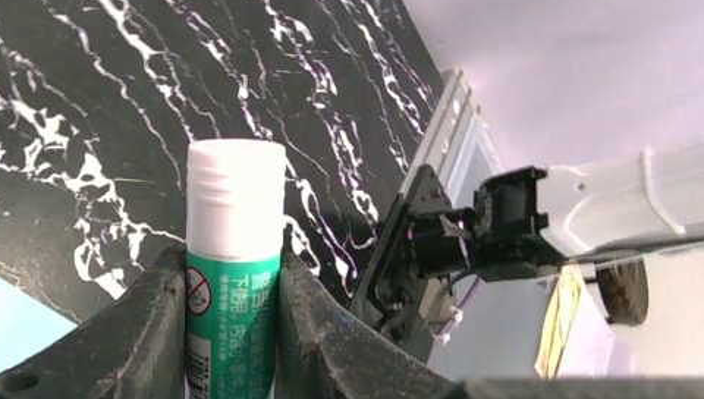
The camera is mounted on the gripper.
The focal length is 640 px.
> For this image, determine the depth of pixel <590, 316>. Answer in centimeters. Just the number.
106.8
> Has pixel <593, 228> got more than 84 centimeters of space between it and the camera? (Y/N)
N
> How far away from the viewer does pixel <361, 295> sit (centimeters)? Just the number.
57.0
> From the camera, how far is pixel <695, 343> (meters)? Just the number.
2.715
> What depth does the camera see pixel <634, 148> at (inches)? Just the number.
33.7
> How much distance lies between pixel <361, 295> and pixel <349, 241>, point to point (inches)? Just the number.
1.9
